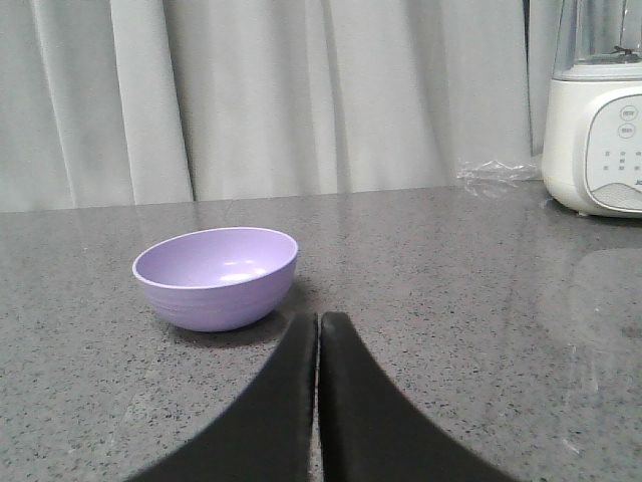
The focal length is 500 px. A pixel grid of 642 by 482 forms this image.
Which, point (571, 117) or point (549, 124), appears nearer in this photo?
point (571, 117)

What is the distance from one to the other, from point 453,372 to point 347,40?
0.580 metres

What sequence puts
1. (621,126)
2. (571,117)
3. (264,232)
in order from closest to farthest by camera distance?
(264,232) < (621,126) < (571,117)

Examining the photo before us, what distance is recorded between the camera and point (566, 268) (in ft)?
1.589

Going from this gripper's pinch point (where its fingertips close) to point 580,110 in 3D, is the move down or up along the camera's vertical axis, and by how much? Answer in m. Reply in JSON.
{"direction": "up", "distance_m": 0.160}

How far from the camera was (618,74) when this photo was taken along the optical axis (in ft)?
1.795

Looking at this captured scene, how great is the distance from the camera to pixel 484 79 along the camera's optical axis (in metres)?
0.793

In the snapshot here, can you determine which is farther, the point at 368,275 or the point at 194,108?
the point at 194,108

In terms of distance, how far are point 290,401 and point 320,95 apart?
0.745 m

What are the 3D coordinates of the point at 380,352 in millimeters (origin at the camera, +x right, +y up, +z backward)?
(44, -93, -363)

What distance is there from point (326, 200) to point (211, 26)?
12.47 inches

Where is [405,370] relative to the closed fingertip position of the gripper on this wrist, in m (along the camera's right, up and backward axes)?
(0.059, -0.069, -0.221)

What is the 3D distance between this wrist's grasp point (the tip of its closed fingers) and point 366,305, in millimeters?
317

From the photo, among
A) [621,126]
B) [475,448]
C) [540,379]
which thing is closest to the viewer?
[475,448]

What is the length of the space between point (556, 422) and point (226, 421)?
0.900 ft

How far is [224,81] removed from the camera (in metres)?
0.782

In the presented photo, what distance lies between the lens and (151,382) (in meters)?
0.344

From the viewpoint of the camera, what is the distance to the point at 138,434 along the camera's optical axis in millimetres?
296

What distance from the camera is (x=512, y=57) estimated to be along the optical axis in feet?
2.536

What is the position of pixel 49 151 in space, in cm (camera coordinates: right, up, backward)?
(-42.8, 11.7, -79.6)

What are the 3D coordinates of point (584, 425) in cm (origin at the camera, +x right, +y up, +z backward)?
(14.9, -11.3, -28.3)

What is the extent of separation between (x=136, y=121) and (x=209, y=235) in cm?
38.5

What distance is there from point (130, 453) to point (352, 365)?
244mm

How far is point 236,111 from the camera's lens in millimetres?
792

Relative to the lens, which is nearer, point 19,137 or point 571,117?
point 571,117

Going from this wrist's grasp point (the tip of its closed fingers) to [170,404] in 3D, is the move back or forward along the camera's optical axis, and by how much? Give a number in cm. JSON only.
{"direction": "forward", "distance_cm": 20.0}

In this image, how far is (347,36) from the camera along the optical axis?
2.520 ft
